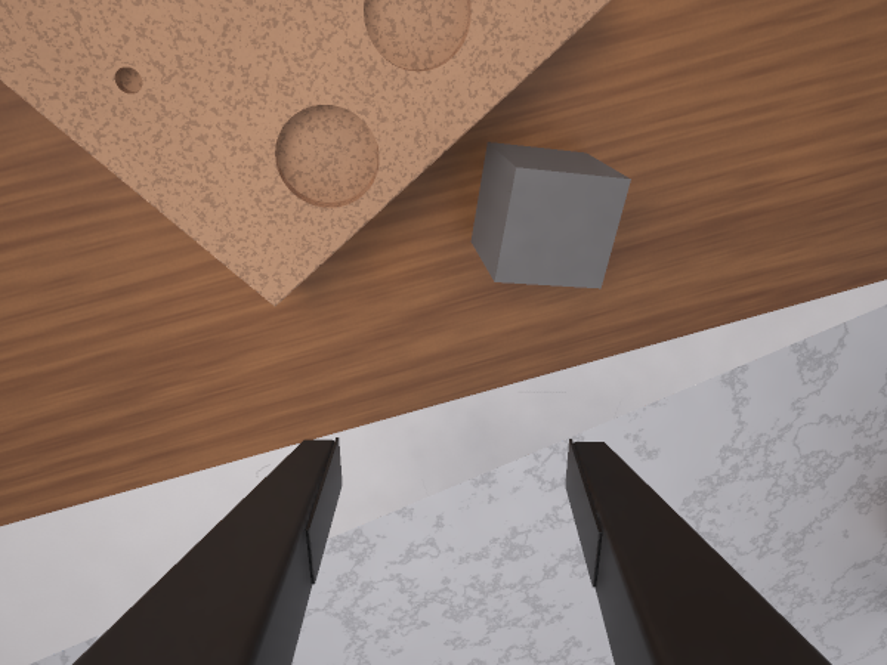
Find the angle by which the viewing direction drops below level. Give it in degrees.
About 59°.
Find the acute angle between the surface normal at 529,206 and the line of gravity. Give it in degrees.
About 0°.
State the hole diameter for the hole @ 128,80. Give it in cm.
About 0.5 cm.
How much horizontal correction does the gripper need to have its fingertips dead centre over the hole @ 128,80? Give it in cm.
About 9.1 cm.
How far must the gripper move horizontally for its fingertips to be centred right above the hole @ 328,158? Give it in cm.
About 5.5 cm.
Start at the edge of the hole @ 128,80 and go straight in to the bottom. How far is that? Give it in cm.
About 0.3 cm.
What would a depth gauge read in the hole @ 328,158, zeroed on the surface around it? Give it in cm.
About 0.5 cm.
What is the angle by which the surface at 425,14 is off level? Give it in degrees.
About 0°.
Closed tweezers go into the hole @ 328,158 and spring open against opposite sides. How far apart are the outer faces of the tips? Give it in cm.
About 2.4 cm.
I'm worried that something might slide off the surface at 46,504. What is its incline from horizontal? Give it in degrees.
About 1°.
